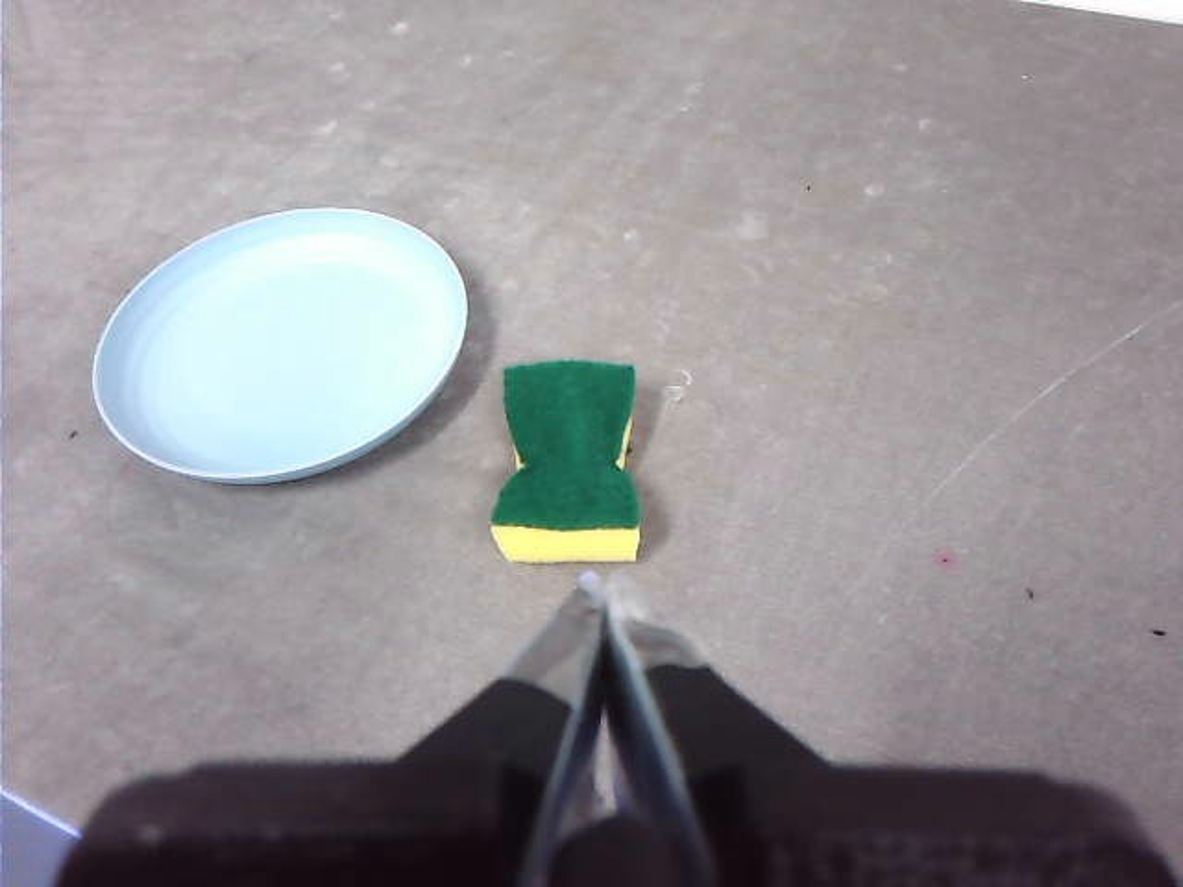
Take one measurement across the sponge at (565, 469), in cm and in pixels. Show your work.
True span ≈ 10.0 cm
Edges: (565, 361), (565, 560)
Span in the image = 560 - 361 = 199 px
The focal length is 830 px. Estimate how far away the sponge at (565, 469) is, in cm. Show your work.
Depth = focal length · true span / span in the image = 830 · 10.0 / 199 = 41.7 cm
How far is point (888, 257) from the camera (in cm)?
50.6
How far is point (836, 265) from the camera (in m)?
0.505
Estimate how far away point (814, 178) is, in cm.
55.3
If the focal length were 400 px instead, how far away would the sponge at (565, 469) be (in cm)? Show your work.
Depth = focal length · true span / span in the image = 400 · 10.0 / 199 = 20.1 cm
